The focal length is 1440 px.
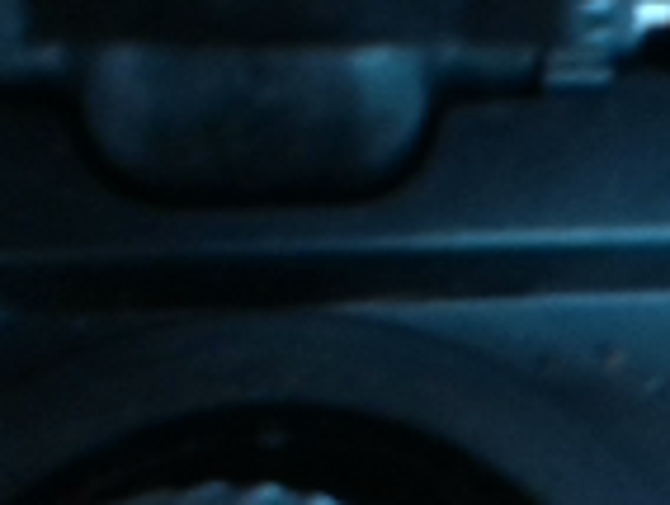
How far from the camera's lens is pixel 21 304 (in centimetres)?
9.8

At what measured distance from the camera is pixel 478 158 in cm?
9.5

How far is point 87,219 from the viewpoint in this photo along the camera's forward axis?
9.3 cm

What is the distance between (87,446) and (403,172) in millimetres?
26

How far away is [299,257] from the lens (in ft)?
0.308

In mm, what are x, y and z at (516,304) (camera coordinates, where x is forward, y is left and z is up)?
(100, -13, -4)

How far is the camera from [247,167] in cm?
9.2

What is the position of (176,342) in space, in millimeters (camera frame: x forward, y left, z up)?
(93, 10, -6)

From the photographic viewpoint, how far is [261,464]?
9.6 cm

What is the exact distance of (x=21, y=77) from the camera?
3.68 inches

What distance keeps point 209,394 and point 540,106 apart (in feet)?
0.094

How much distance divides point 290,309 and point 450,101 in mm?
18

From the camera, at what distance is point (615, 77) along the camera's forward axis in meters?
0.097

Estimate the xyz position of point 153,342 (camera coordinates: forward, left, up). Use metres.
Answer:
(0.093, 0.011, -0.006)

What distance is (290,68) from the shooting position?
9.0 cm

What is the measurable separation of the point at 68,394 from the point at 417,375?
21mm

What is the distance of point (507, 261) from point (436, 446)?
13mm
